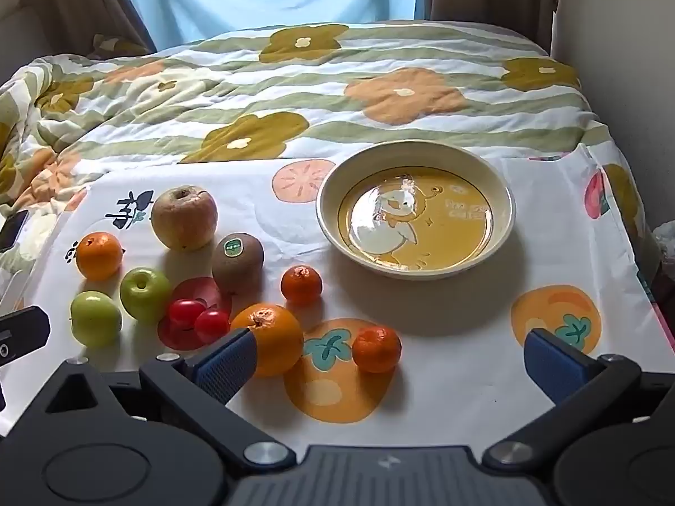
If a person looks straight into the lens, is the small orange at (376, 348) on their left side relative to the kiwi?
yes
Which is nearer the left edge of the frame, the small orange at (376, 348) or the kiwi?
the kiwi
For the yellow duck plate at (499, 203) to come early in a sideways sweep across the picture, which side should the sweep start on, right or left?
right
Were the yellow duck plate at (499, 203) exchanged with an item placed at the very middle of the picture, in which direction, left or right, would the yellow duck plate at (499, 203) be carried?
left
